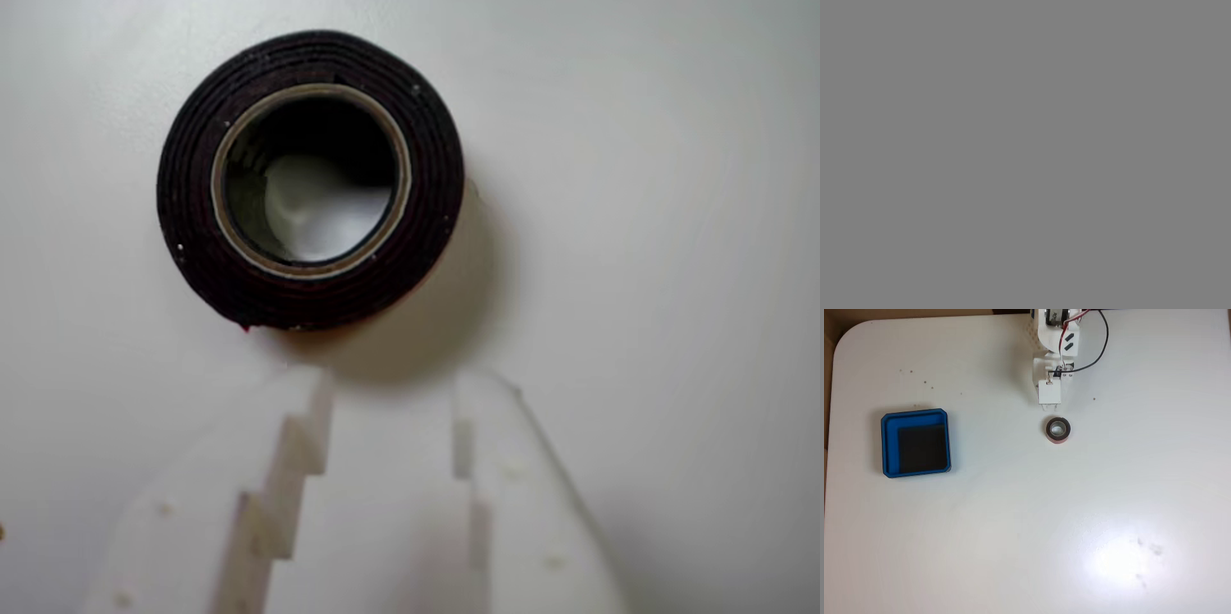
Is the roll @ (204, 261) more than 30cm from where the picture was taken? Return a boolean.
false
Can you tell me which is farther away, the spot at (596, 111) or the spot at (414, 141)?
the spot at (596, 111)
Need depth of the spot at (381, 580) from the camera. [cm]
16.2cm
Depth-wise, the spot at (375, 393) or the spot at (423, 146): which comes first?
the spot at (423, 146)
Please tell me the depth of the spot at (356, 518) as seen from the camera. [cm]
16.5cm
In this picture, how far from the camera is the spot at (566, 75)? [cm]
17.8cm
